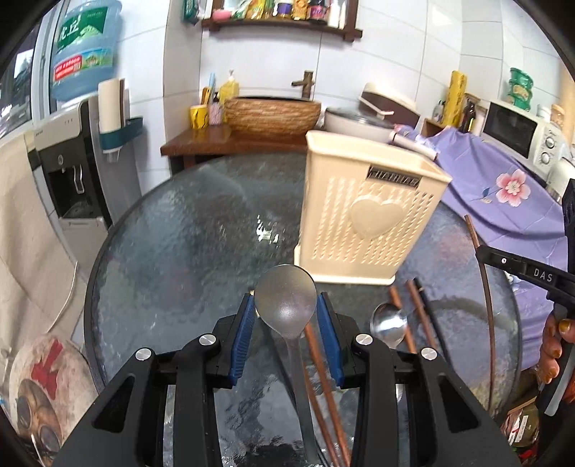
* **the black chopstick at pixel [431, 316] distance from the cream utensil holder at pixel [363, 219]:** 164 millimetres.
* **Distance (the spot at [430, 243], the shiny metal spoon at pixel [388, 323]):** 234 millimetres.
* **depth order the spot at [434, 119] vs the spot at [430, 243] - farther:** The spot at [434, 119].
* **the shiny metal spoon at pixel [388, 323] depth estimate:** 197 millimetres.
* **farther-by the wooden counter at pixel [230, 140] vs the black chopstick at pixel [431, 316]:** 470 millimetres.
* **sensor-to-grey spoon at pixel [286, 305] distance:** 131 millimetres.
